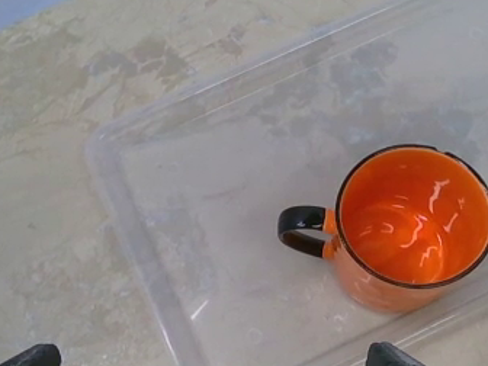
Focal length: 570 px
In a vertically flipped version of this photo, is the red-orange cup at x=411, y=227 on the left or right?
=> right
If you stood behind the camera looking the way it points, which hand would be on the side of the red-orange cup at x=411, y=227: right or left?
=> right
